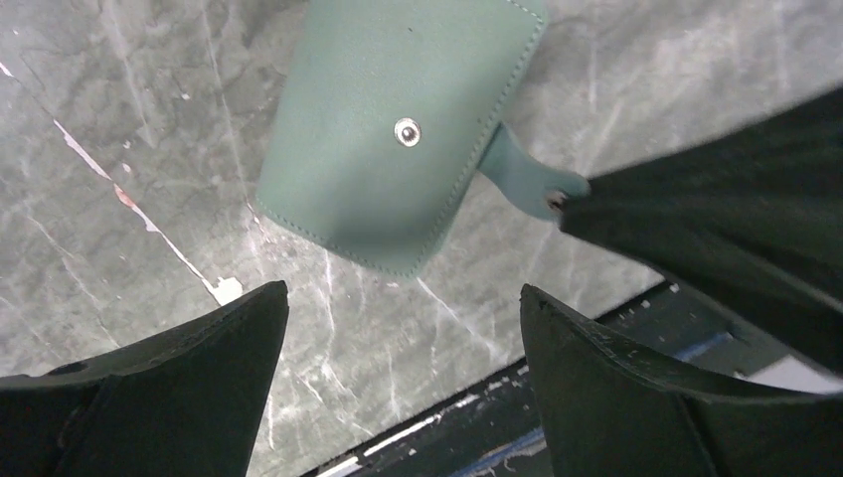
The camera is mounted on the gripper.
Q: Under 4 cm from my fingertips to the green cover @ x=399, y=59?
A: Nope.
